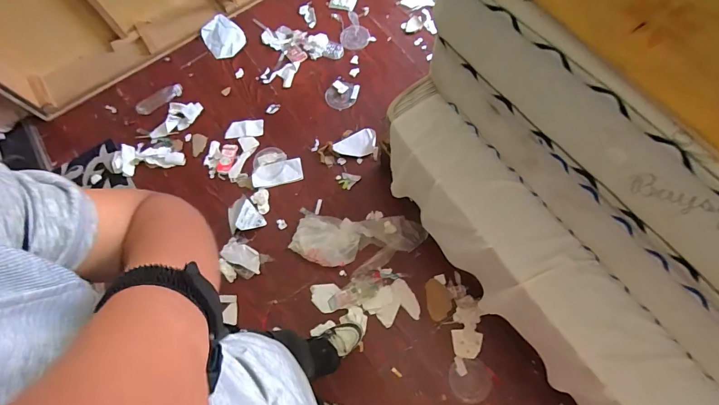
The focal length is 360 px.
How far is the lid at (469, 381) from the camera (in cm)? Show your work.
Edges: (470, 359), (470, 404)
Real size: about 15.5 cm
Size in pixels = 404 - 359 = 45 px
Distance = focal length * real size / size in pixels = 360 * 15.5 / 45 = 124.0 cm
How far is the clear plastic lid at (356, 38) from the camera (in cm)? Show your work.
Edges: (339, 37), (370, 37)
Real size: about 14.8 cm
Size in pixels = 370 - 339 = 31 px
Distance = focal length * real size / size in pixels = 360 * 14.8 / 31 = 171.9 cm
